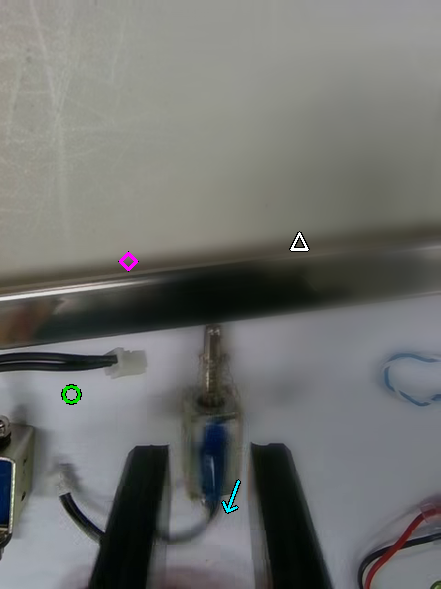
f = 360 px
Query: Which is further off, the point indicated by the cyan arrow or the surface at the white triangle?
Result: The point indicated by the cyan arrow
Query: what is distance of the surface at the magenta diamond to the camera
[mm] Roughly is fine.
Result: 97 mm
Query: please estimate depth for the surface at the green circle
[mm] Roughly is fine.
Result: 108 mm
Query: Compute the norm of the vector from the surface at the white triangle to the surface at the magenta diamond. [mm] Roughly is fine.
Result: 46 mm
